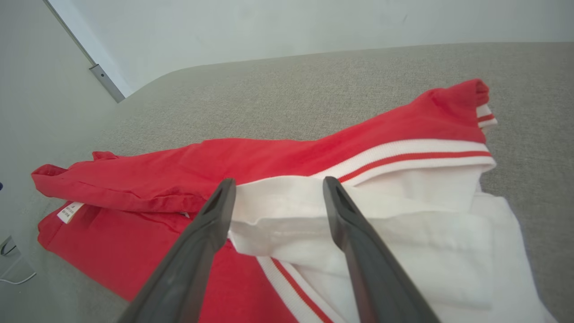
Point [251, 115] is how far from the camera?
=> 24.0 cm
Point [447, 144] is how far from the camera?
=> 11.7 cm
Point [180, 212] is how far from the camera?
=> 16.2 cm
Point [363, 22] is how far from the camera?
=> 43.3 cm
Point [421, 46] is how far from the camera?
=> 26.0 cm
